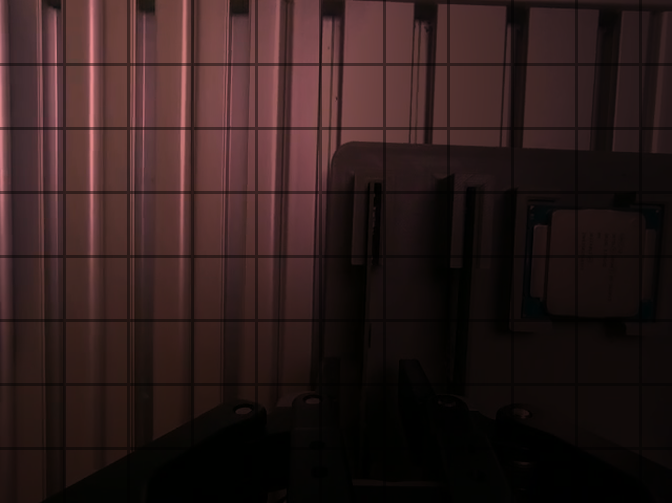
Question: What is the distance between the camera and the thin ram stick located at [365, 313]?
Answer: 168 millimeters

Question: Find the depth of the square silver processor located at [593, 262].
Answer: 159 millimeters

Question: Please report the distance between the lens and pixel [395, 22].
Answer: 177 millimeters

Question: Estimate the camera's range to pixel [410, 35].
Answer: 178 millimeters

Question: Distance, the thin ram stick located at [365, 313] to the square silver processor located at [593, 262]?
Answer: 91 millimeters

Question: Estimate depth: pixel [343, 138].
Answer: 180 millimeters

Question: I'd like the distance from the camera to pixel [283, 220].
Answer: 183 millimeters

